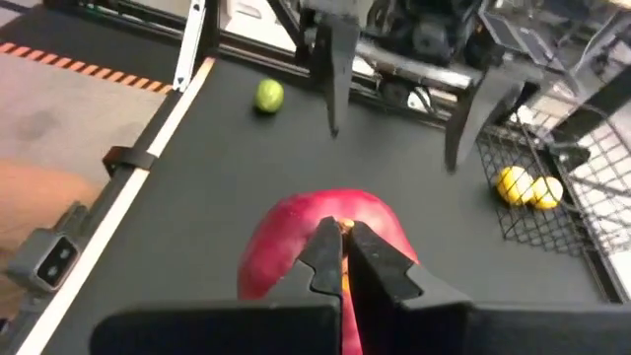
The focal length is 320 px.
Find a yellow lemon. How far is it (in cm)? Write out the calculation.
Pixel: (514, 178)
Edge pixels: (515, 166), (515, 204)
Apparent size = 204 - 166 = 38 px
Physical size ≈ 6.6 cm
Distance = focal length · physical size / apparent size = 320 · 6.6 / 38 = 55.6 cm
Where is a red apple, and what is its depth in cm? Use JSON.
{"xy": [286, 228], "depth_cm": 11.0}
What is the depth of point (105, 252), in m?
0.340
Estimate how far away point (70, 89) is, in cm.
137.6
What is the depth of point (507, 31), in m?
2.069
